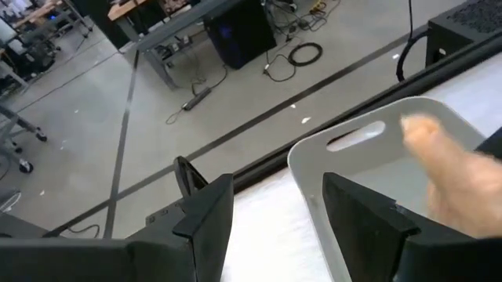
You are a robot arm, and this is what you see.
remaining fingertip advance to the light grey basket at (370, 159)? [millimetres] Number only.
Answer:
154
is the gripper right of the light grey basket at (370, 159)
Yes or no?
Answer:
No
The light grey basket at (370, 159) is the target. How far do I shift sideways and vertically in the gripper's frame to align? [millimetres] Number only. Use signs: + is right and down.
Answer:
116, 54
